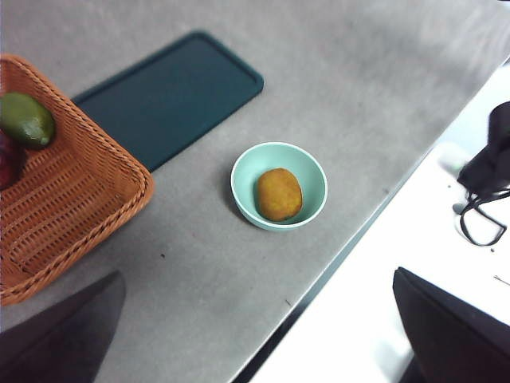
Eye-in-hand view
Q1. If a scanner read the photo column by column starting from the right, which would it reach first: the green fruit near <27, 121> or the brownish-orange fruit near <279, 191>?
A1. the brownish-orange fruit

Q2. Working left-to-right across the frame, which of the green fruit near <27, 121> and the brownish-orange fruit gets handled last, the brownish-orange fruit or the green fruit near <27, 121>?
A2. the brownish-orange fruit

